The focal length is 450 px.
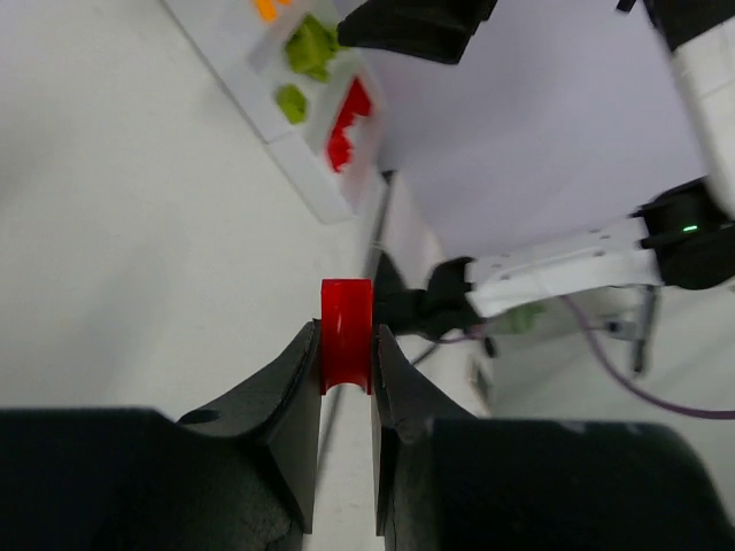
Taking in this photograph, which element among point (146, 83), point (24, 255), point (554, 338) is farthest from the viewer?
point (554, 338)

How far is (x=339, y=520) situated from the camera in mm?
68

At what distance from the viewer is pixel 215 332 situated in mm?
374

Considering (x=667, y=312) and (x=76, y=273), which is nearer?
(x=76, y=273)

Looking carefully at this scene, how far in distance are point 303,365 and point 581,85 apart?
0.680m

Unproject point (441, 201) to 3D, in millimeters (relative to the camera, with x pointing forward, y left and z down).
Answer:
(826, -139, -141)

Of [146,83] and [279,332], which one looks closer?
[146,83]

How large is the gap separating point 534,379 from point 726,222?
1009 mm

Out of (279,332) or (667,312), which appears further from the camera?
(667,312)

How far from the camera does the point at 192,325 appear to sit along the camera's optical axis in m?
0.355

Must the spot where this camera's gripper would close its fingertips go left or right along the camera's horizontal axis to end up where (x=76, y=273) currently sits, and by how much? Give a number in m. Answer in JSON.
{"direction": "left", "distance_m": 0.178}

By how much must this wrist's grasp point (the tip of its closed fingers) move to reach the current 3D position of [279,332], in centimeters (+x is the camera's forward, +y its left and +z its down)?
(29.9, 8.0, 3.6)

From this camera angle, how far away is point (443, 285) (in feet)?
1.831

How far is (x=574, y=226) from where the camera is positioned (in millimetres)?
814

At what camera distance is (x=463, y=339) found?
97.5 cm

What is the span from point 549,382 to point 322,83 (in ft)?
3.553

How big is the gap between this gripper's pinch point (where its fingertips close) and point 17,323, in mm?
215

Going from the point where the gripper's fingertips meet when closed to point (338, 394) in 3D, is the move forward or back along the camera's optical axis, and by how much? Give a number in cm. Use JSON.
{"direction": "back", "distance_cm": 6.1}

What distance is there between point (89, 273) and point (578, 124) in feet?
2.198

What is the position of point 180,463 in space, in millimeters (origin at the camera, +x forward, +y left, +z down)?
(32, 13, 13)

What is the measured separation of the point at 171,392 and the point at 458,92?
57.0 centimetres

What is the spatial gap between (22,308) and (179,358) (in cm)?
11.1

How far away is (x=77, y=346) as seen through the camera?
27.5 cm

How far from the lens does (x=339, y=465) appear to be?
0.153ft

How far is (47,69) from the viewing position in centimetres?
29.1

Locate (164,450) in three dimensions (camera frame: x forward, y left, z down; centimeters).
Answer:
(3.3, 1.5, 1.3)

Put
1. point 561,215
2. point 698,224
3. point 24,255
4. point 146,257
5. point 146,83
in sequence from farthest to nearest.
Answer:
point 561,215 → point 698,224 → point 146,83 → point 146,257 → point 24,255
